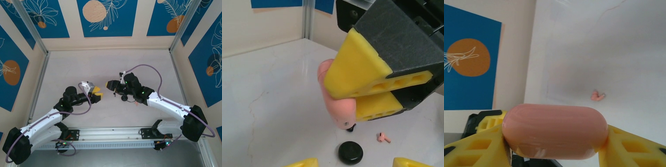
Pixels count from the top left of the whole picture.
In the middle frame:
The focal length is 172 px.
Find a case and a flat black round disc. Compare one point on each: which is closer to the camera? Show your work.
Case: pixel (336, 102), depth ≈ 10.8 cm
Flat black round disc: pixel (350, 152), depth ≈ 32.6 cm
Comparison: 10.8 < 32.6
Answer: case
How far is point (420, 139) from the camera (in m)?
0.423
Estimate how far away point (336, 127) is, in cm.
39.8
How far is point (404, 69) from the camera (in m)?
0.088
